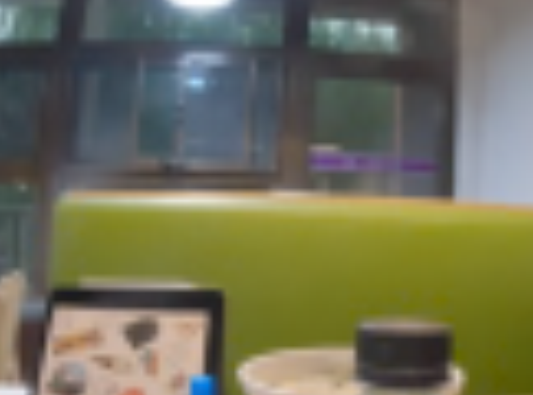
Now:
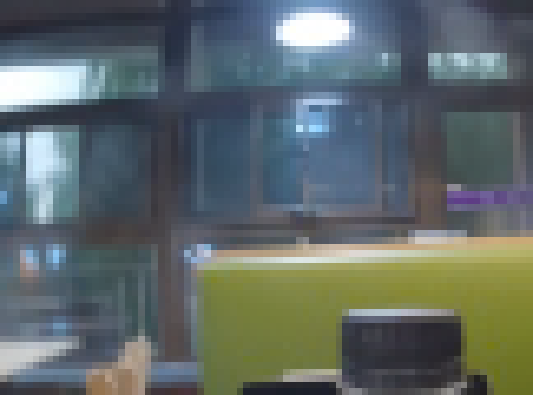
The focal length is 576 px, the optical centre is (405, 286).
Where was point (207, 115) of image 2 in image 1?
[97, 64]
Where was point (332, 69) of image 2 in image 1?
[221, 29]
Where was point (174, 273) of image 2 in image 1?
[51, 212]
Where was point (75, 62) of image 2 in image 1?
out of view
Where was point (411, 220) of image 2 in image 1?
[273, 177]
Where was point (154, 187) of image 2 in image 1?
[41, 130]
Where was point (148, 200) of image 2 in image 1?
[34, 142]
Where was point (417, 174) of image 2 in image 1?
[283, 134]
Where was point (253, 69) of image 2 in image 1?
[145, 22]
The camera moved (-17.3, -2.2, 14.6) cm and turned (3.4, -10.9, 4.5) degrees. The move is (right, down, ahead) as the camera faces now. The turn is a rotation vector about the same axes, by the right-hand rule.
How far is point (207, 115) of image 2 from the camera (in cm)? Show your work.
Match in image 1: (97, 64)
Lens distortion: too large to triangulate
Estimated depth ≈ 270.3 cm
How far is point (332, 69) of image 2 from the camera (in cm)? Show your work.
Match in image 1: (221, 29)
Lens distortion: too large to triangulate
Estimated depth ≈ 280.3 cm
